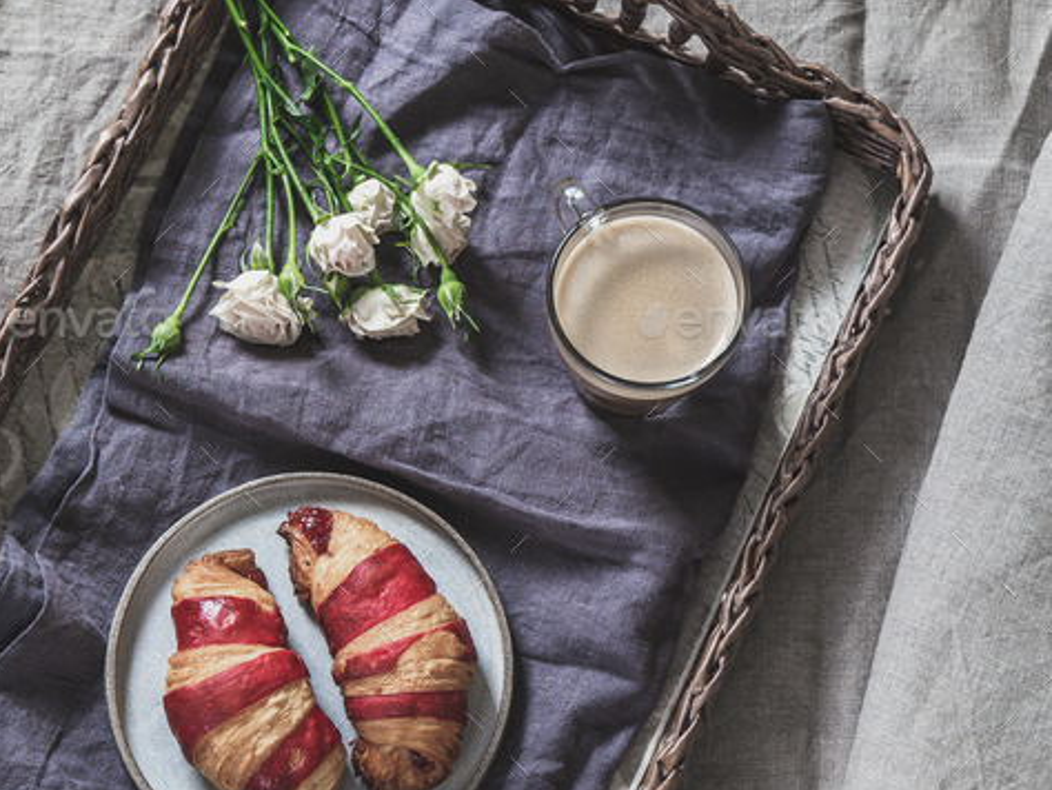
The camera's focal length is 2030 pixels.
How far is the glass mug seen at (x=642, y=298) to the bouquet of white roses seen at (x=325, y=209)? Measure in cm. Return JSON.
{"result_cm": 15.4}
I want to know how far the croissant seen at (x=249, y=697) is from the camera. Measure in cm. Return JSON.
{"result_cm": 84.1}
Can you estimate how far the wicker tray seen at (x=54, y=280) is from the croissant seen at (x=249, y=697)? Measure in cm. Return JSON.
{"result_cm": 21.5}
